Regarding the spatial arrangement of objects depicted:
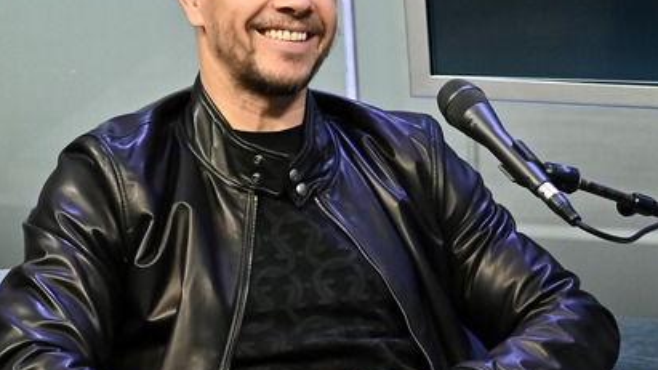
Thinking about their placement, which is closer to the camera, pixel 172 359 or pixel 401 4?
pixel 172 359

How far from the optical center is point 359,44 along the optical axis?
12.4 feet

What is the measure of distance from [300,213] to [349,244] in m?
0.09

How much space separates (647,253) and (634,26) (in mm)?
820

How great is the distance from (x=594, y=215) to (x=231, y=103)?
1.54 m

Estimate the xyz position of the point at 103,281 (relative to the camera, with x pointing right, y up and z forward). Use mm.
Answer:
(-316, -135, 2251)

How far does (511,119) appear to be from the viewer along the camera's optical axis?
376 centimetres

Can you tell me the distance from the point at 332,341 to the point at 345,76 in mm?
1517

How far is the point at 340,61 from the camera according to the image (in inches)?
147

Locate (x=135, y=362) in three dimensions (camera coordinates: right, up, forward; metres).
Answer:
(-0.28, -0.26, 2.33)

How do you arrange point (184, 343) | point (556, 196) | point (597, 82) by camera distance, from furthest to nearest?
1. point (597, 82)
2. point (184, 343)
3. point (556, 196)

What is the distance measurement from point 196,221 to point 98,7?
5.19 ft

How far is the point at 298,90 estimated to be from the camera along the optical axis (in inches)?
94.2

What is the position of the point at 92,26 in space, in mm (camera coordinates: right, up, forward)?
(-563, 377, 3817)

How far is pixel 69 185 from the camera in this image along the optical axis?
7.54ft

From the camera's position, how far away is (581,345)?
228 centimetres

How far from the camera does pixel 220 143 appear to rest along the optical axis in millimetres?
2405

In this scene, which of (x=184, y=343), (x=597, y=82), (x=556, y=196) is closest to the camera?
(x=556, y=196)

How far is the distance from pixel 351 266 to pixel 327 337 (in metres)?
0.12

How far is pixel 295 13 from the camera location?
238 cm

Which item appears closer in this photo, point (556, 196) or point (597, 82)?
point (556, 196)

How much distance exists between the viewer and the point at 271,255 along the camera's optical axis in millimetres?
2343
